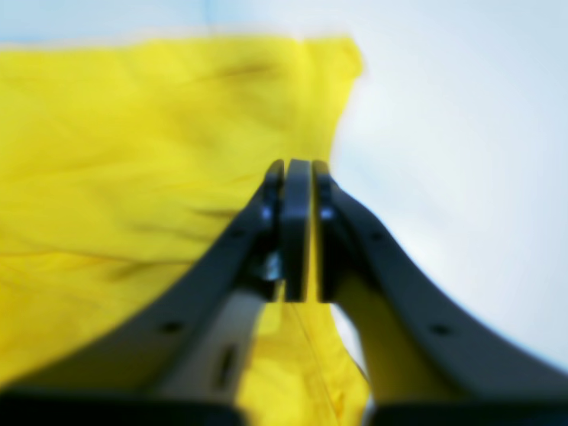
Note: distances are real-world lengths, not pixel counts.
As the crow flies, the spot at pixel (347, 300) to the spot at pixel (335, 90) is 147 mm.
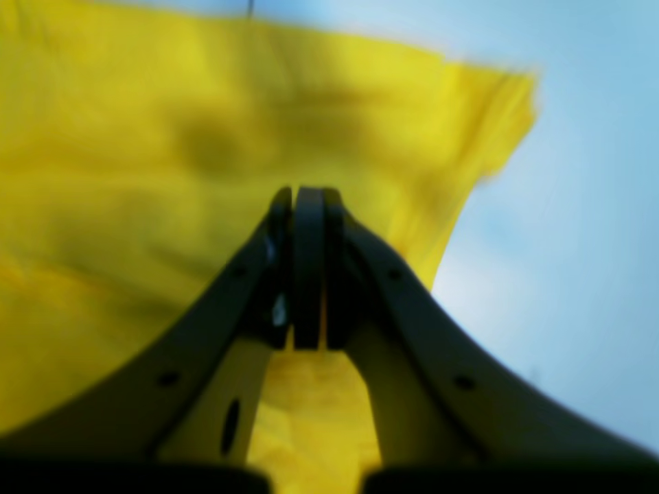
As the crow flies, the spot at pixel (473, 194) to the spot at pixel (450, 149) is 22 mm.
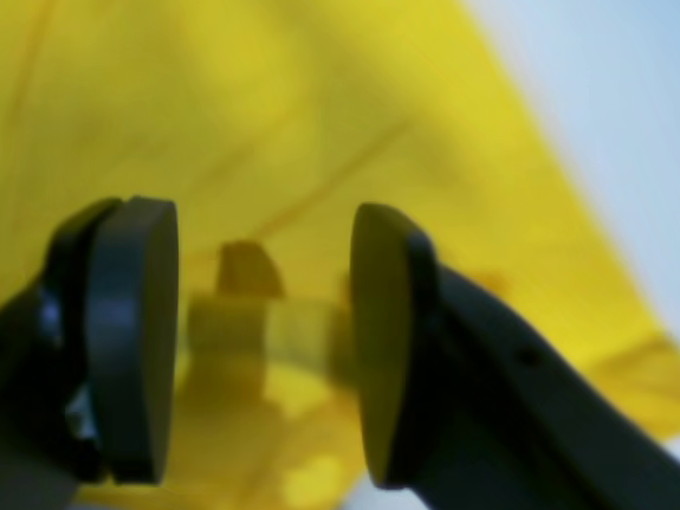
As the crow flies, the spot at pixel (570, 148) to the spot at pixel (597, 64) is 19 mm.
